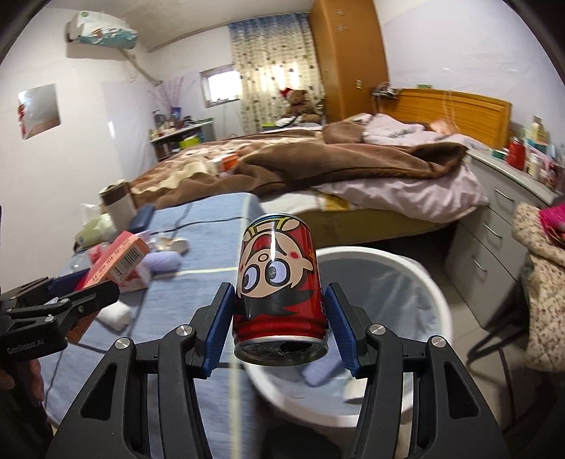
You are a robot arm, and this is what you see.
Am I right that the white bin at (434, 289) is closer to the camera than point (319, 301), or not?
Answer: no
Where in the image do you see a red can, and how far from the camera (in mm)?
Answer: (279, 286), 100 mm
Need to know the nearer one: point (230, 133) or point (317, 208).
Answer: point (317, 208)
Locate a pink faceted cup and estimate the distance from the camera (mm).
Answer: no pink faceted cup in this image
